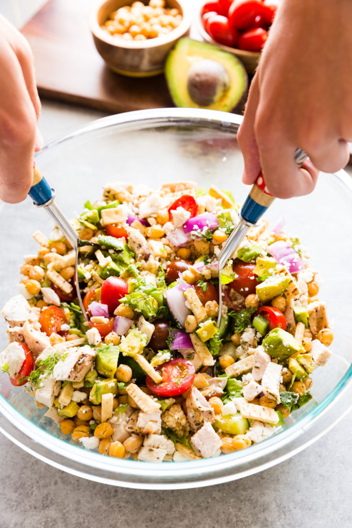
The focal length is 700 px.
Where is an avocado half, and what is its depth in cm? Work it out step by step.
Location: (205, 77)
Endpoints: (166, 59), (245, 96)
Apparent size = √((245 - 166)² + (96 - 59)²) = 87 px
Real size ≈ 7.7 cm
Distance from the camera = focal length · real size / apparent size = 700 · 7.7 / 87 = 62.0 cm
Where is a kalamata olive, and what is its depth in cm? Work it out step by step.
Location: (159, 336)
Endpoints: (155, 352), (163, 320)
Apparent size = √((163 - 155)² + (352 - 320)²) = 33 px
Real size ≈ 2.1 cm
Distance from the camera = focal length · real size / apparent size = 700 · 2.1 / 33 = 44.5 cm
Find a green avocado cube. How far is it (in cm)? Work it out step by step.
Location: (281, 344)
Endpoints: (263, 339), (304, 350)
Apparent size = √((304 - 263)² + (350 - 339)²) = 42 px
Real size ≈ 2.7 cm
Distance from the camera = focal length · real size / apparent size = 700 · 2.7 / 42 = 45.0 cm
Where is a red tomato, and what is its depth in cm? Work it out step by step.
Location: (172, 378)
Endpoints: (150, 390), (193, 366)
Apparent size = √((193 - 150)² + (390 - 366)²) = 49 px
Real size ≈ 3.1 cm
Distance from the camera = focal length · real size / apparent size = 700 · 3.1 / 49 = 44.3 cm
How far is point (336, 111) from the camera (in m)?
0.304
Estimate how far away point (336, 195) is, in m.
0.513
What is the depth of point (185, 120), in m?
0.548
